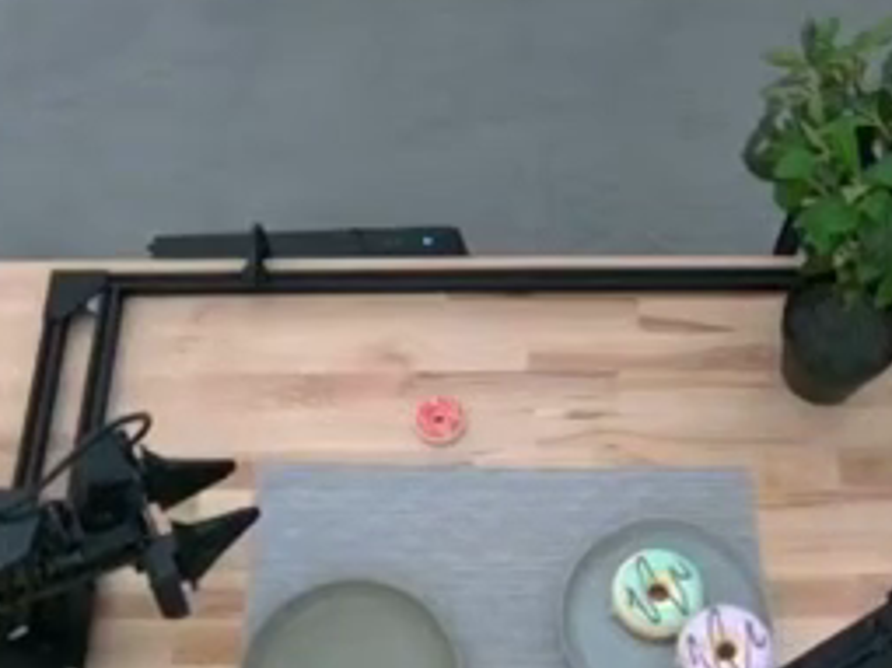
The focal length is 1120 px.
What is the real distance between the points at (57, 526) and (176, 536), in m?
0.097
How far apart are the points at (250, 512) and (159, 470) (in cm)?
9.1
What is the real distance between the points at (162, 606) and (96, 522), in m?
0.084
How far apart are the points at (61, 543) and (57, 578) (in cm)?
2.8
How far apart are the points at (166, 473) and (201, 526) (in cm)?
7.7
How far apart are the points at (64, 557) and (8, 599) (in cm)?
5.2
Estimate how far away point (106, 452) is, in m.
0.846
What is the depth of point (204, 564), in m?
0.890
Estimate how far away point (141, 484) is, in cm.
92.5
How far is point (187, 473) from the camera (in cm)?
93.5
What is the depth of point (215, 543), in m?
0.891
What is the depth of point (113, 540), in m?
0.866
